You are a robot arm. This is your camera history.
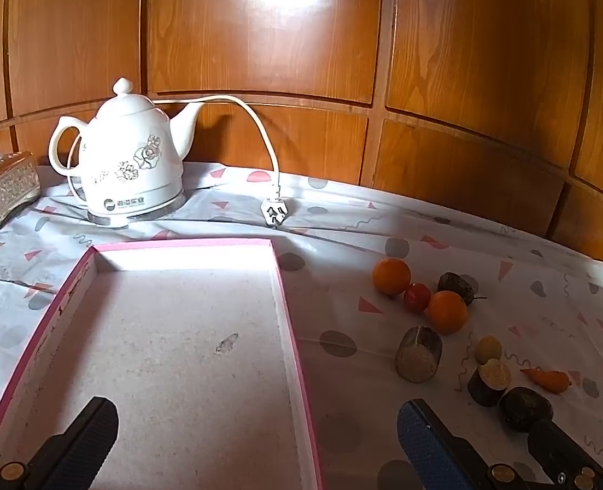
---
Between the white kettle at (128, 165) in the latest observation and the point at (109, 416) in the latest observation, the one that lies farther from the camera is the white kettle at (128, 165) in the latest observation.
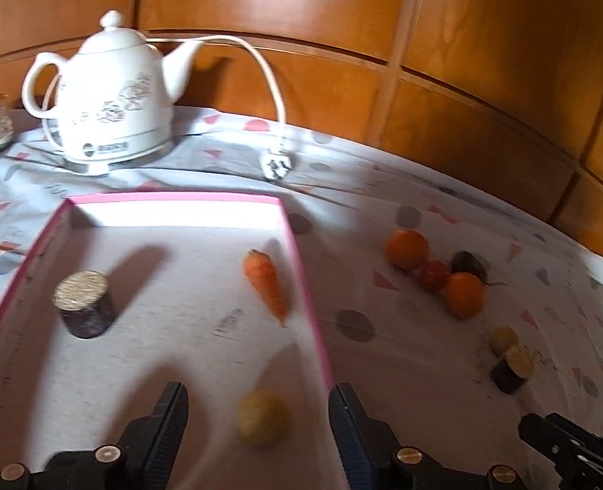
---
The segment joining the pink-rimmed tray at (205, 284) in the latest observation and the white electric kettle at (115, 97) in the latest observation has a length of 0.243 meters.
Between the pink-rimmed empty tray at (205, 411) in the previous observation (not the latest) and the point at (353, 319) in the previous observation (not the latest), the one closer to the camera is the pink-rimmed empty tray at (205, 411) in the previous observation (not the latest).
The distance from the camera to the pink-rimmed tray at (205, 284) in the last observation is 0.222 meters.
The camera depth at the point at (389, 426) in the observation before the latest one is 0.193 meters.
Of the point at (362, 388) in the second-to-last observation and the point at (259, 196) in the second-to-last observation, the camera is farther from the point at (259, 196) in the second-to-last observation.
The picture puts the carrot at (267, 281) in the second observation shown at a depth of 0.218 meters.
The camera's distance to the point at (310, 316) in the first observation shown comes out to 0.280 meters.
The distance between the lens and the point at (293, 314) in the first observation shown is 0.278 meters.
